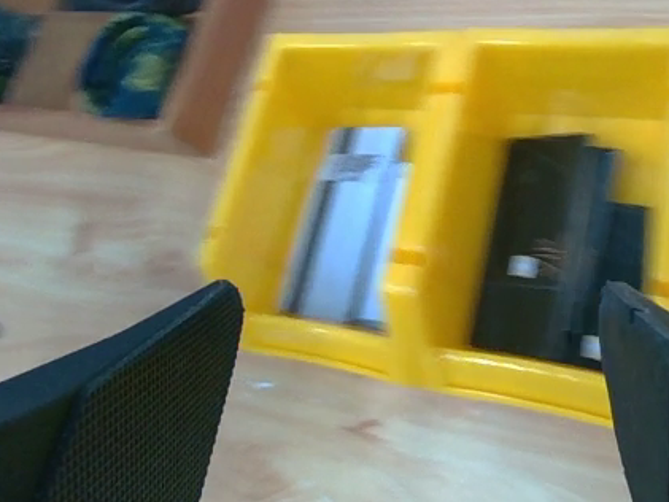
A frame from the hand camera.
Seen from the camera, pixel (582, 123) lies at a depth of 0.357 m.
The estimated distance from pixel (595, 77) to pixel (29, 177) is 0.470 m.
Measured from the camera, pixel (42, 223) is 0.578 m away.
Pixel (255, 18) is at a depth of 0.520 m.
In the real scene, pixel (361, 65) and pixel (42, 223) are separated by 0.319 m, point to point.
